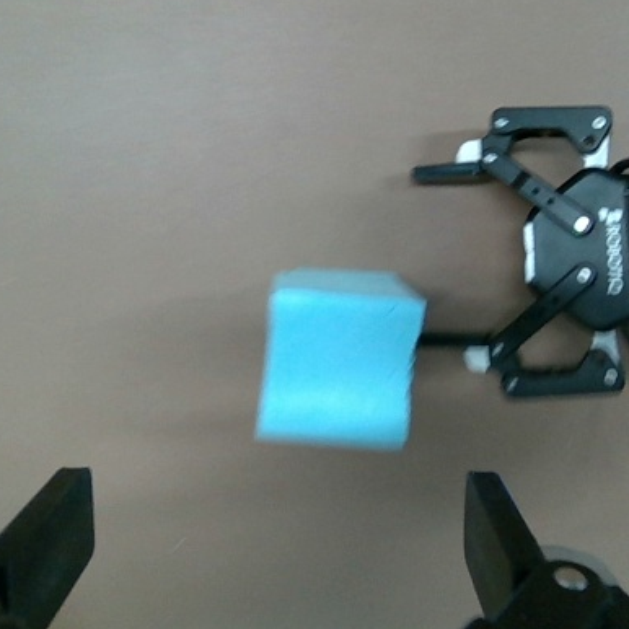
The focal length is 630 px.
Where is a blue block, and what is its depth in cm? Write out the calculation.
Location: (343, 325)
Endpoints: (267, 350), (413, 365)
Size in the image = sqrt((413 - 267)^2 + (365 - 350)^2) = 147 px
Real size ≈ 6.0 cm
Depth = focal length * real size / size in the image = 630 * 6.0 / 147 = 25.7 cm
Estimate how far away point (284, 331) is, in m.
0.256
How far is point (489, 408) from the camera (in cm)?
38.6
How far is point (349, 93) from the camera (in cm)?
36.3
